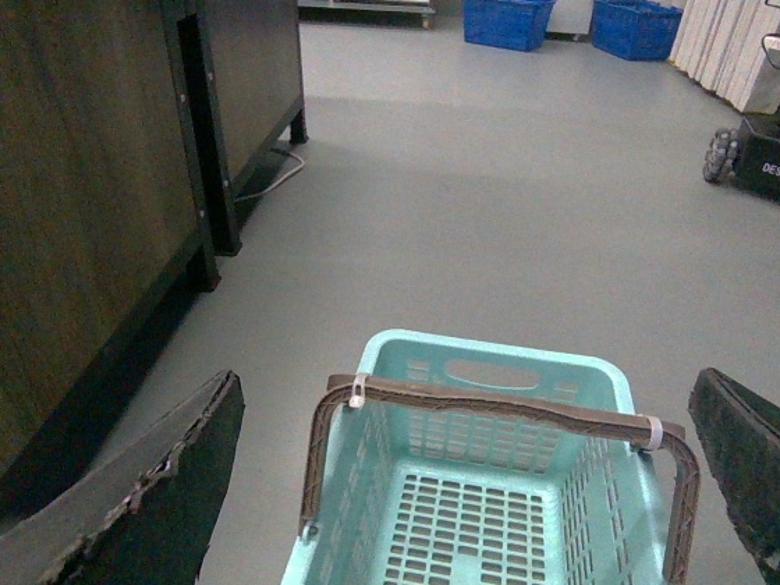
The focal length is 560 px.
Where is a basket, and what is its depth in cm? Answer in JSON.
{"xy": [457, 492], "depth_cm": 67.8}
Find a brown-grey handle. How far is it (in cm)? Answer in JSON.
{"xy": [411, 394], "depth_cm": 40.9}
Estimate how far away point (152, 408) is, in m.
0.77
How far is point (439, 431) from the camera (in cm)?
68.3
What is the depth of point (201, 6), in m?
0.90
